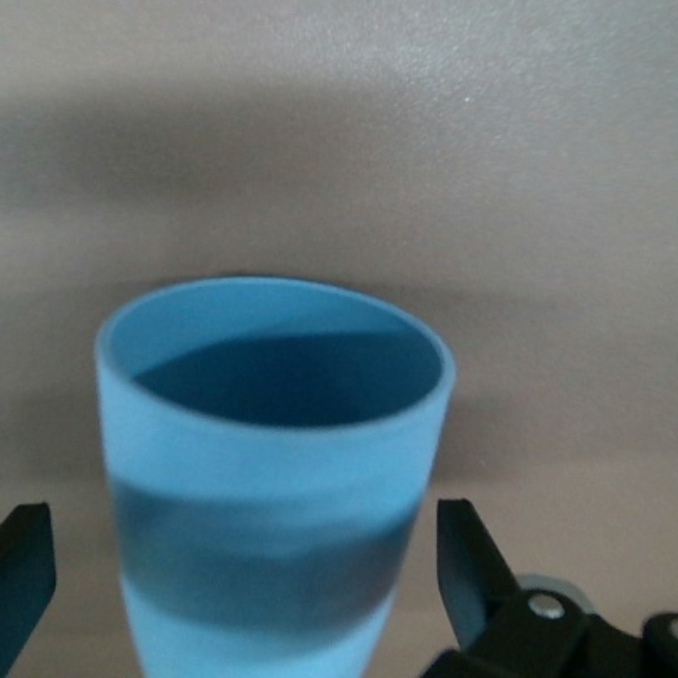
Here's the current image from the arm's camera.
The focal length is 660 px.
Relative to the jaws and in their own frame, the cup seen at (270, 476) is 0.007 metres right, 0.030 metres up and 0.045 metres back.
